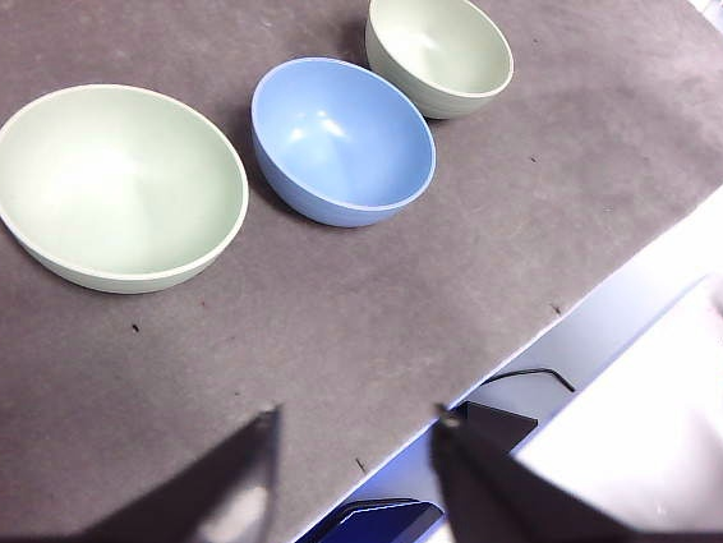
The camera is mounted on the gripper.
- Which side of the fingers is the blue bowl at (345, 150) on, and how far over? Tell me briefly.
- About 1 cm left.
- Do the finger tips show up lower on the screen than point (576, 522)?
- No.
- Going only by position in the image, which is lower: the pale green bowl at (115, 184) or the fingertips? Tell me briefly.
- The fingertips are lower in the image.
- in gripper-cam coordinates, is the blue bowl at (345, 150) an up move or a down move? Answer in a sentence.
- Head up to aim at the blue bowl at (345, 150).
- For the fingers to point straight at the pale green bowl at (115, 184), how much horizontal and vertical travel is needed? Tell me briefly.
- 16 cm left and 1 cm up.
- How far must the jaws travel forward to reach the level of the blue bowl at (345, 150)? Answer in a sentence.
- The blue bowl at (345, 150) is 38 cm ahead.
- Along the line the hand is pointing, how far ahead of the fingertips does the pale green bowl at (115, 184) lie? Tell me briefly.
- Close to 28 cm.
